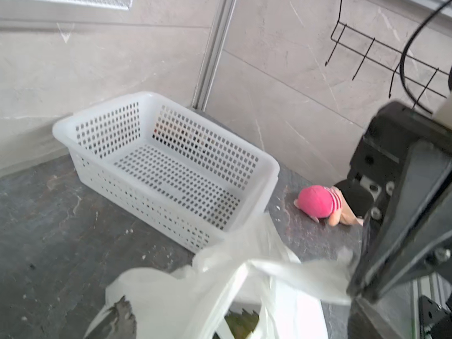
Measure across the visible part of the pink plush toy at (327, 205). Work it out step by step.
Physical span ≈ 14.2 cm
Opposite edges: (304, 188), (352, 224)
Apparent span = √((352 - 304)² + (224 - 188)²) = 60 px
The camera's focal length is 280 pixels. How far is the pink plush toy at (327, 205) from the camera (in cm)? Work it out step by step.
Distance from the camera = focal length × physical span / apparent span = 280 × 14.2 / 60 = 66.3 cm
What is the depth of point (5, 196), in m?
0.438
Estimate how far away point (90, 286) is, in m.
0.380
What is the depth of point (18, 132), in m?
0.493
